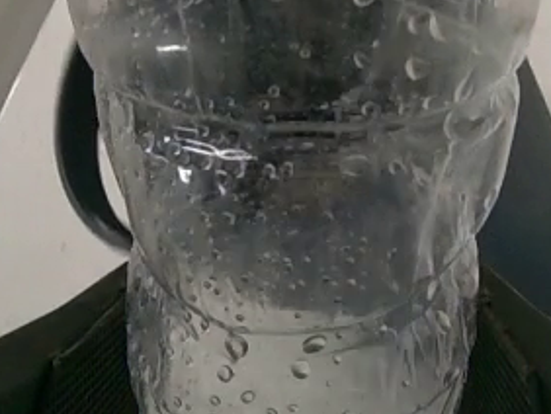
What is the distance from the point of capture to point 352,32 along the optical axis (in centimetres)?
8.9

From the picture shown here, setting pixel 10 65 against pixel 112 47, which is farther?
pixel 10 65

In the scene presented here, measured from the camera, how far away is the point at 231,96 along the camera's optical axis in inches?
3.65

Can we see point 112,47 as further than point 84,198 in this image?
No

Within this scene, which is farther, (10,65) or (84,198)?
(10,65)

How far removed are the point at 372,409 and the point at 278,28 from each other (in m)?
0.05

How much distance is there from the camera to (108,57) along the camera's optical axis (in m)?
0.10

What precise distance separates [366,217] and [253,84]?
2.2 cm

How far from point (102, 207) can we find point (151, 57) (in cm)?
23.0

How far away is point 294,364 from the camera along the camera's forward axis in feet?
0.34

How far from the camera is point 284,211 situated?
9.6 cm

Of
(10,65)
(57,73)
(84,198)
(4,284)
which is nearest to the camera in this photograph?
(84,198)

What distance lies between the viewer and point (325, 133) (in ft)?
0.30

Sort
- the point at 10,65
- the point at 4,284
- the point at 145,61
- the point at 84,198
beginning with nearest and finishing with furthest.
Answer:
the point at 145,61, the point at 84,198, the point at 4,284, the point at 10,65

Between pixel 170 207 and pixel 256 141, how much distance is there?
0.047 feet

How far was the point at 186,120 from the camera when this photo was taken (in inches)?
3.73

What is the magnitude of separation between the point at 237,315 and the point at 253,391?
0.038ft

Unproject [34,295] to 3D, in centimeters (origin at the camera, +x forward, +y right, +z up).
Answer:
(68.5, -20.8, -7.7)

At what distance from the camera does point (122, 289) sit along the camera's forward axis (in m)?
0.12

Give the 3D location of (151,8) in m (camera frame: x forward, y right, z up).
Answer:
(0.093, -0.015, 0.024)

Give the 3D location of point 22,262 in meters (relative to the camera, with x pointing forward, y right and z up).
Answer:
(0.712, -0.226, -0.050)

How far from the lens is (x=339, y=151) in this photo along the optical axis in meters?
0.09
